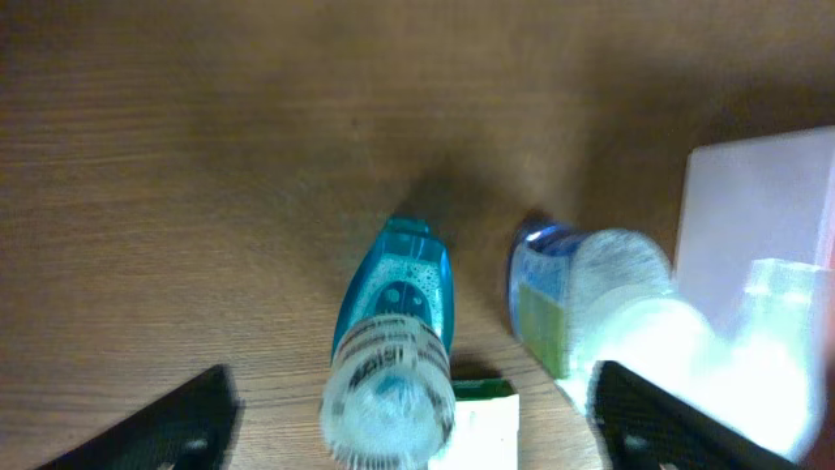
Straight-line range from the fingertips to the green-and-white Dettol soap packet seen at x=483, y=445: eighteen centimetres.
